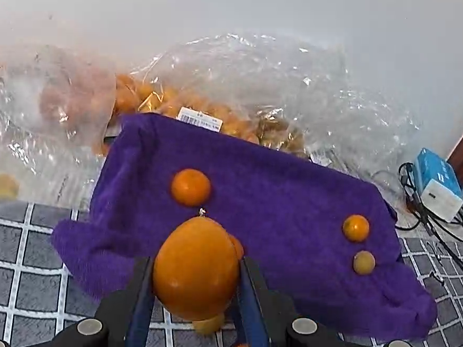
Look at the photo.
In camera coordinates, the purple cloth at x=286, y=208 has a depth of 373 millimetres.
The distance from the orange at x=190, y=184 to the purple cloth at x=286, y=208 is 128 millimetres.
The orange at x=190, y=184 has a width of 41 millimetres.
